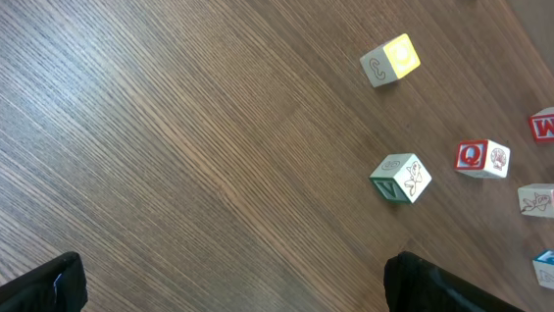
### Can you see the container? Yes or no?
no

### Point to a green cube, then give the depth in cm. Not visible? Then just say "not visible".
[400, 179], 25.7 cm

